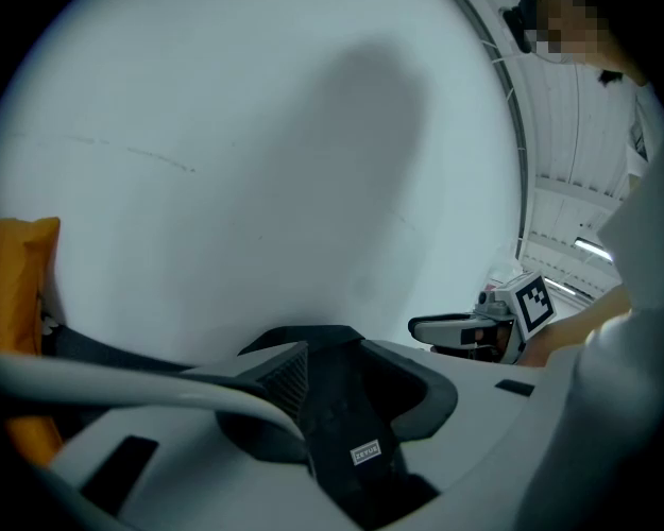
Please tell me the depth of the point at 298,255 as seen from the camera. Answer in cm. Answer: It's about 22.3 centimeters away.
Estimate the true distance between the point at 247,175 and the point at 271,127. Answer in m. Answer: About 0.064 meters apart.
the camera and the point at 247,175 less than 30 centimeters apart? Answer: yep
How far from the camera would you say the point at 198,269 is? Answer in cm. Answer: About 16.2 centimeters from the camera.
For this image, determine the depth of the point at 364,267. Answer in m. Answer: 0.294 meters or so.
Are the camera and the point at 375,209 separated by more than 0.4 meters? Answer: nope
